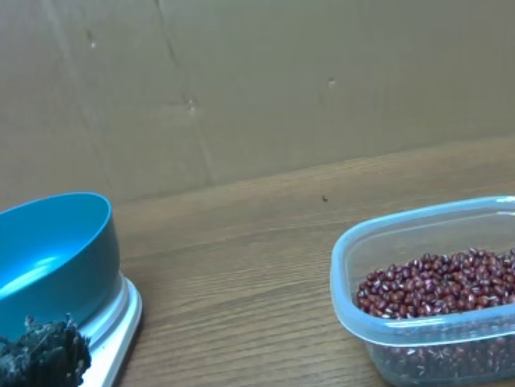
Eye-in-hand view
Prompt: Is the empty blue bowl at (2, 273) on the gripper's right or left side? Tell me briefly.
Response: The answer is left.

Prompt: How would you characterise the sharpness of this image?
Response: Slightly soft and grainy.

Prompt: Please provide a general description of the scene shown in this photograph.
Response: A blue bowl rests on a white base at the left of a brown wood-grain surface, while a clear plastic container holding small dark red beans stands at the right. A plain, brownish-grey vertical surface with a few marks forms the background. A dark, rough-textured object is partly visible in the lower left corner.

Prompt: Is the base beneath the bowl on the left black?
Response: No, the base beneath the bowl is white.

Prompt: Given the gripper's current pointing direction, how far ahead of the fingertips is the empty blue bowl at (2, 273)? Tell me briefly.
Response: Still 0.264 m.

